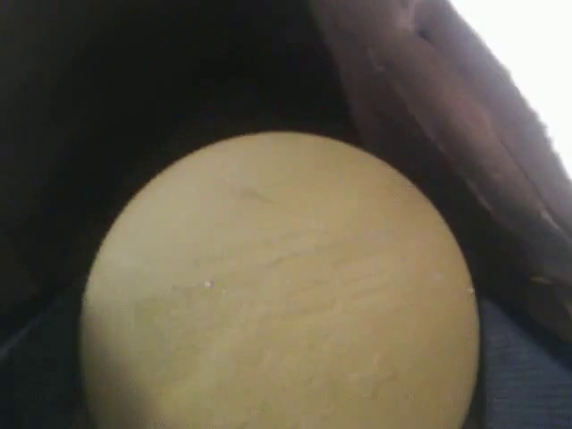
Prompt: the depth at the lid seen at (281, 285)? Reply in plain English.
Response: I'd say 7.3 centimeters.

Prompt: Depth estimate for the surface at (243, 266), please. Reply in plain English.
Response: Estimated at 7.3 centimeters.

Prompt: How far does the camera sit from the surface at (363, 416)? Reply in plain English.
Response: 6.4 centimeters or so.

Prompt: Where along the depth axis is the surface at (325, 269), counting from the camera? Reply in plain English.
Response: 7.4 centimeters or so.

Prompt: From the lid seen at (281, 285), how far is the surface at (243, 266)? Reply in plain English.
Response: They're about 0.7 centimeters apart.

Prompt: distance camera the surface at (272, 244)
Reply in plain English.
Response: Depth: 7.5 centimeters.

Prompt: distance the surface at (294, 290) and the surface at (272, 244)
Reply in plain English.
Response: About 0.8 centimeters apart.

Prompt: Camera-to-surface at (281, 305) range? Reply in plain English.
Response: The camera is 7.2 centimeters from the surface at (281, 305).

